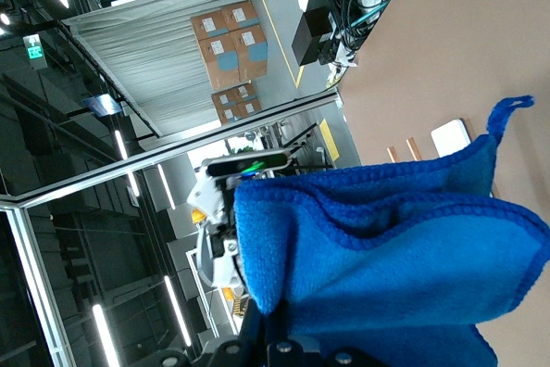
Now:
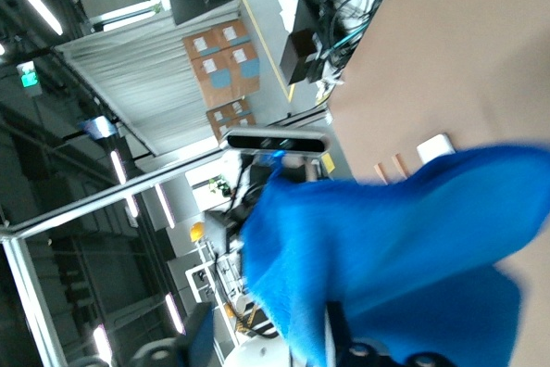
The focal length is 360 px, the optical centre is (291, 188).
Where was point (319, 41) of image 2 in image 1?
[334, 21]
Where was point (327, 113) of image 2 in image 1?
[337, 97]
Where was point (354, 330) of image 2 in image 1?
moved
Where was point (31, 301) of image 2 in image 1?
[33, 273]
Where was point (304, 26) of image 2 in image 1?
[318, 4]
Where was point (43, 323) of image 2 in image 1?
[44, 296]
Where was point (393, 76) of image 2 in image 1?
[410, 58]
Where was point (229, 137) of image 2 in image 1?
moved
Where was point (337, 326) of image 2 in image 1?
on the gripper
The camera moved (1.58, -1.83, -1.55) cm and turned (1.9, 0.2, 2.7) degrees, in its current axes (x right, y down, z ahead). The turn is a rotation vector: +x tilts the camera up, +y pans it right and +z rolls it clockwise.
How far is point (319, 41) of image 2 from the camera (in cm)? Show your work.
Same point in image 1: (334, 21)
Lens distortion: small
Corrected for the turn = (334, 21) rotated by (-1.9, -0.2, -2.7) degrees = (325, 34)
Parallax in y = 34 − 41 = -7 px, too small to triangulate
Estimated depth ≈ 113.4 cm
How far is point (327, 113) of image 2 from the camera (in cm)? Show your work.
Same point in image 1: (337, 97)
Lens distortion: small
Corrected for the turn = (337, 97) rotated by (-1.9, -0.2, -2.7) degrees = (331, 108)
Parallax in y = 108 − 113 = -5 px, too small to triangulate
Estimated depth ≈ 140.4 cm
